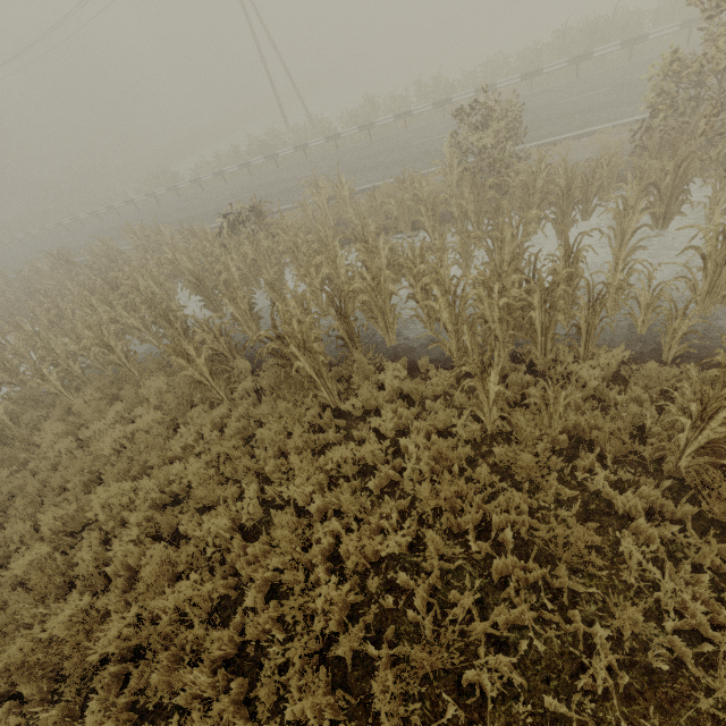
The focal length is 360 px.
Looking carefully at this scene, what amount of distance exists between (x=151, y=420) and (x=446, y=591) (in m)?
6.77

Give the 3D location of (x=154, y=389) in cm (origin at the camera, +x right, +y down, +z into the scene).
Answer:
(-468, 60, 816)

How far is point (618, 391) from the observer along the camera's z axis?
527 centimetres

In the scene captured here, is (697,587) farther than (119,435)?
No

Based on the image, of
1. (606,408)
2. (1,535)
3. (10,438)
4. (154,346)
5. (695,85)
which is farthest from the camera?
(154,346)

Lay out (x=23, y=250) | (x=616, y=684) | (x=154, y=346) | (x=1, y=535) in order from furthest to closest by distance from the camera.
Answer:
(x=23, y=250), (x=154, y=346), (x=1, y=535), (x=616, y=684)

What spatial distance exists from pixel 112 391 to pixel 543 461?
31.3ft

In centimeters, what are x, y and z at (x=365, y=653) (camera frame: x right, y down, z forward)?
(3, 318, 397)

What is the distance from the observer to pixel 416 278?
658 centimetres

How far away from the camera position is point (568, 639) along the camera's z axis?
11.7 feet

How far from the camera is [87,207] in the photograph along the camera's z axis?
31656 mm

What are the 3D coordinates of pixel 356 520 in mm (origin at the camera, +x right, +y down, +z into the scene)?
(-87, 2200, 5082)

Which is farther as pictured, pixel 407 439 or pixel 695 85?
pixel 695 85

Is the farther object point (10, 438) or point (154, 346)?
point (154, 346)

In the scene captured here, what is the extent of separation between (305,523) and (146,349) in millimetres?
8743

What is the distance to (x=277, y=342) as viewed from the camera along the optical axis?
6.19m

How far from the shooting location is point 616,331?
613 cm

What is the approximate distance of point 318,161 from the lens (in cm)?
1948

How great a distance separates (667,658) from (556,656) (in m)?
0.93

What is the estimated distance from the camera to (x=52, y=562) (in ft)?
18.6

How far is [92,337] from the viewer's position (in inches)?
335
